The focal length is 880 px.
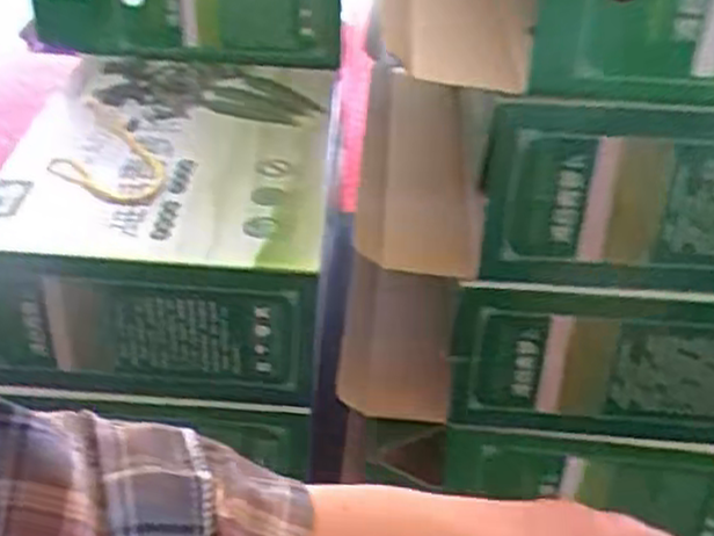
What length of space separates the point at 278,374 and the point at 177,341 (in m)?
0.08

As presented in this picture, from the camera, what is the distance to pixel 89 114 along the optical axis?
0.80 m

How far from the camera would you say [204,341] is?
0.67m

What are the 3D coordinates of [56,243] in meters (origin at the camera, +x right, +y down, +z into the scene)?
(-0.222, -0.018, 0.642)

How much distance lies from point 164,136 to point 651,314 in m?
0.43

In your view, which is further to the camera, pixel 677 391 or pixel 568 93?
pixel 677 391

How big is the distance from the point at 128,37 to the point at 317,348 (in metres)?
0.41

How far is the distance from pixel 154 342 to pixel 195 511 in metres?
0.32

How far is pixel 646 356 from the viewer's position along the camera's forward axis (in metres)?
0.65

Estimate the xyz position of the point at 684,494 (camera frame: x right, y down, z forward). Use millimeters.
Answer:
(265, 184, 733)

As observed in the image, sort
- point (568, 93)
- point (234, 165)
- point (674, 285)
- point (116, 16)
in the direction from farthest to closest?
point (116, 16) → point (234, 165) → point (674, 285) → point (568, 93)

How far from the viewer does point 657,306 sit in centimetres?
63.0

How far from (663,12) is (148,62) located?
55.5 cm

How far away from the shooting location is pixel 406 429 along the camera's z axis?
2.356ft

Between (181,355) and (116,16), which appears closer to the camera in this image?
(181,355)

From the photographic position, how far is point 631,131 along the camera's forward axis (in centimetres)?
57.1

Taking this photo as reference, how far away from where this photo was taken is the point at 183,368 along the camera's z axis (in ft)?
2.24

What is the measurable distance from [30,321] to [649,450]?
49.1 centimetres

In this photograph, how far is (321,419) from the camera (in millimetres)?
721

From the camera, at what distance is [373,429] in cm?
72.5

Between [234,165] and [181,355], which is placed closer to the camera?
[181,355]

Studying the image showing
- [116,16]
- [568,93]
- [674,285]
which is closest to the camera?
[568,93]

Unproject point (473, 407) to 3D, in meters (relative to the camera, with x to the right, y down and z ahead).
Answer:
(0.090, 0.109, 0.693)
